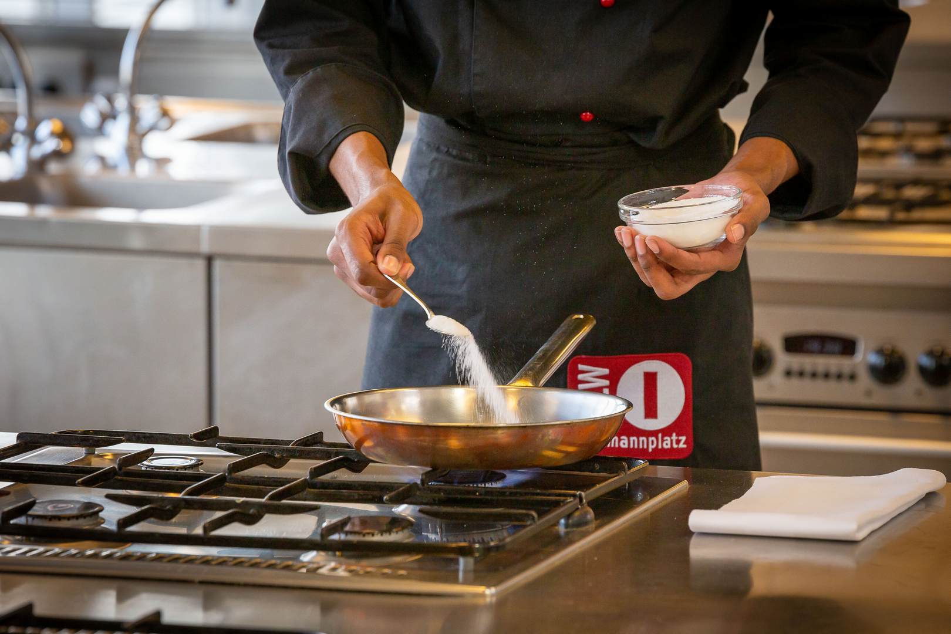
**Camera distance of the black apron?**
200 centimeters

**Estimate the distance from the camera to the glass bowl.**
172 centimeters

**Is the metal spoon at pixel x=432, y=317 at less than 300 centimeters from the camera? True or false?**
true

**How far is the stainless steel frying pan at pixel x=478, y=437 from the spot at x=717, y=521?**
21 centimeters

